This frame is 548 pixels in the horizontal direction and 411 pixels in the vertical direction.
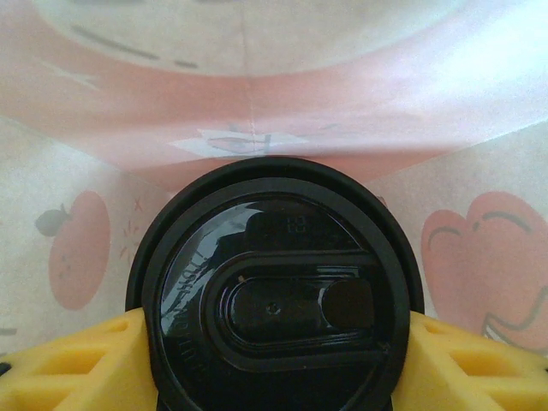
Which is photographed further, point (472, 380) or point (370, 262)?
point (370, 262)

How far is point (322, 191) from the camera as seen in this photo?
8.7 centimetres

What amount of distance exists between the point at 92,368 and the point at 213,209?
0.143 feet

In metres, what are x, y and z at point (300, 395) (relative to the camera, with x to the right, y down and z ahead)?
(0.008, 0.047, 0.083)

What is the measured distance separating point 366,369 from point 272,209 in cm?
4.6

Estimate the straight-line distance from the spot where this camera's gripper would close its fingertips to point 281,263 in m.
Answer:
0.023

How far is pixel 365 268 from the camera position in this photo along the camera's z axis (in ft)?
0.279

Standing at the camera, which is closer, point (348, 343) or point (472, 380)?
point (472, 380)

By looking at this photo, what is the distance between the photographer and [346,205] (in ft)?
0.285

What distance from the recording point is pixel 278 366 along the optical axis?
0.260 ft

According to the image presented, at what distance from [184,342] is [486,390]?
6.4 centimetres

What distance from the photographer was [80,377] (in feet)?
0.200

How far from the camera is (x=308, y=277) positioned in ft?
0.282

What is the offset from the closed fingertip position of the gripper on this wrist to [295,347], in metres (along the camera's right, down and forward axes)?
(0.005, 0.000, -0.012)

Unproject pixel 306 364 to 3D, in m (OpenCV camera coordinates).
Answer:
(0.009, 0.037, 0.079)

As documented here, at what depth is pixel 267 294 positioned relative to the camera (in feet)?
0.283

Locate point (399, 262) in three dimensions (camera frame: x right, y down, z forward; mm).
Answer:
(33, 14, 85)

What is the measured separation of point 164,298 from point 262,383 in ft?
0.106

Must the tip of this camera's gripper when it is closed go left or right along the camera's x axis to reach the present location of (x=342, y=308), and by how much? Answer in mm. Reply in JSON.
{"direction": "right", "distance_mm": 17}

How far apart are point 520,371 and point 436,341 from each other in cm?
1.5

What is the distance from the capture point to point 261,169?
9.1cm

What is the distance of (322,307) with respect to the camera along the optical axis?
0.277ft
